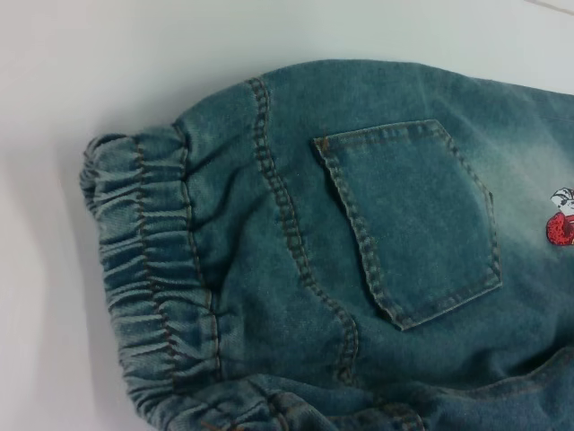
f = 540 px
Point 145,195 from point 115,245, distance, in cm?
2.4cm
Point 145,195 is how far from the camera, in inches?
8.8in
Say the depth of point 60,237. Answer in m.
0.218m
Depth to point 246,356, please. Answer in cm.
22.7cm
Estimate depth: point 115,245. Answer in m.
0.217m
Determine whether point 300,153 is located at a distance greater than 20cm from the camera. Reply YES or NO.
YES
